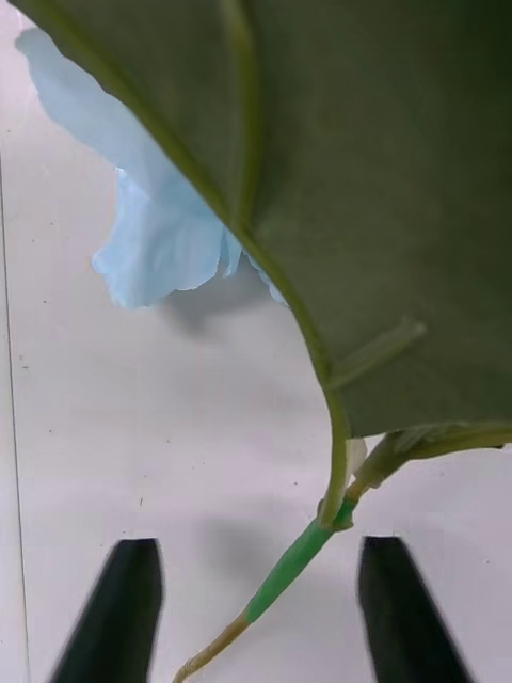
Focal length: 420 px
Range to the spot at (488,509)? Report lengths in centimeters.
about 12.2 centimeters
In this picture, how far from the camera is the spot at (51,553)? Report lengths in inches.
about 5.9 inches
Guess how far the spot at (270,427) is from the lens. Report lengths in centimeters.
about 12.5 centimeters
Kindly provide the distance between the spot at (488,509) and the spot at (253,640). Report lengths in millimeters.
about 92 millimeters
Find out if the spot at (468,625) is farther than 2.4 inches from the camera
yes
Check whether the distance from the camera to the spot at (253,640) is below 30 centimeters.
yes
